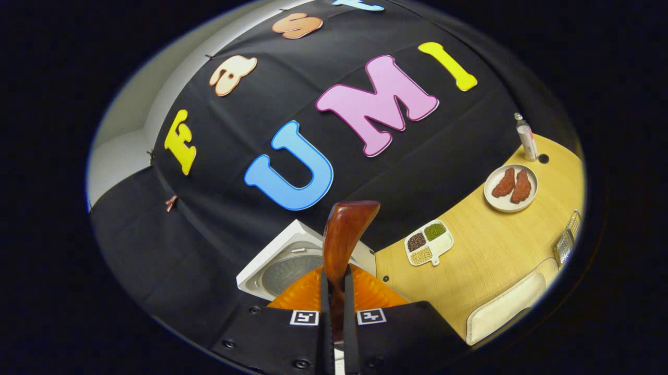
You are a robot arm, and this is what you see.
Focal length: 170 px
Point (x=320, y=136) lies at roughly 54.8 centimetres from the camera.
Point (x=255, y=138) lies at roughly 56.5 centimetres from the camera.
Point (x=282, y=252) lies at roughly 25.9 centimetres from the camera.
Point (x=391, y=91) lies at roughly 44.6 centimetres from the camera.
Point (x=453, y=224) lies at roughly 44.3 centimetres from the camera.
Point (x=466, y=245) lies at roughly 34.2 centimetres from the camera.
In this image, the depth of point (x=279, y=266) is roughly 26.8 centimetres.
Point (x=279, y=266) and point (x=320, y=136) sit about 46.9 centimetres from each other.
